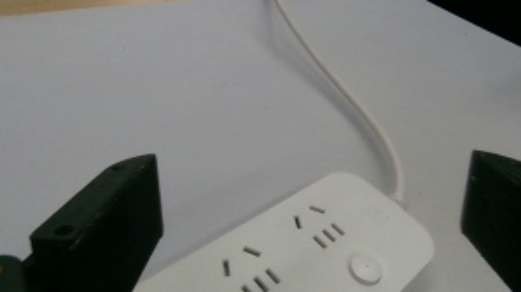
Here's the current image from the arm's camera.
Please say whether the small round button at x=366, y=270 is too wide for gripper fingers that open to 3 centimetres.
No
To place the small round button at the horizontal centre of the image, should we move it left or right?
Left
